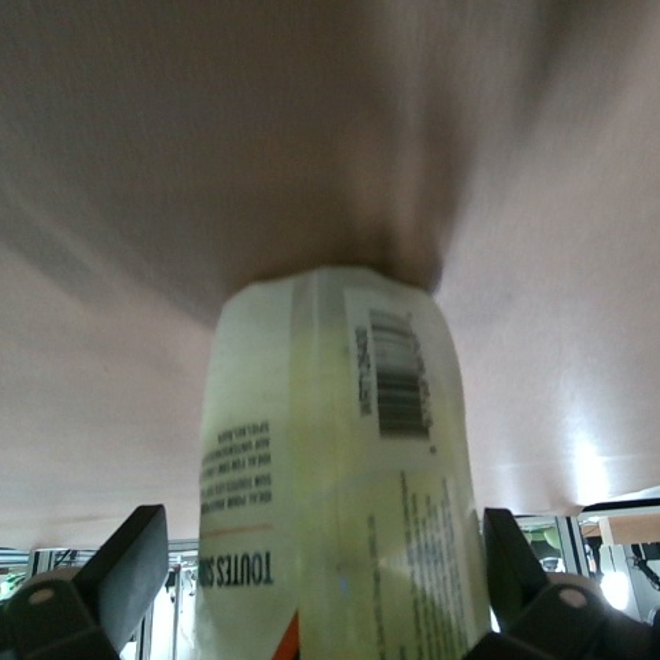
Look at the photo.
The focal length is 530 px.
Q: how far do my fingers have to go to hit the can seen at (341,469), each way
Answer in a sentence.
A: The three-part move needed to put the fingertips on the can seen at (341,469) is 7 millimetres to the right, 37 millimetres up and 46 millimetres back.
